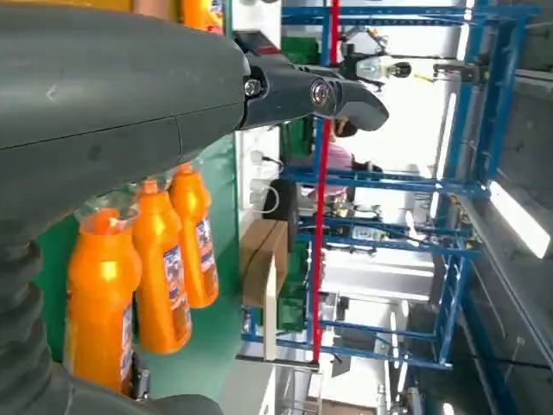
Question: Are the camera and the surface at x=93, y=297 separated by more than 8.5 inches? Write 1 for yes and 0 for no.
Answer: 1

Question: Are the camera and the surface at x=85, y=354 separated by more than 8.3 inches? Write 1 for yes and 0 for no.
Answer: 1

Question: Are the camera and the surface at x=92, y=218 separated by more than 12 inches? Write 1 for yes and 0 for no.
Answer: 1

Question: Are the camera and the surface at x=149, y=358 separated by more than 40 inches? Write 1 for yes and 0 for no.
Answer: 0

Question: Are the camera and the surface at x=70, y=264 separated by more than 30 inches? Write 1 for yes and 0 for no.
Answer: 0

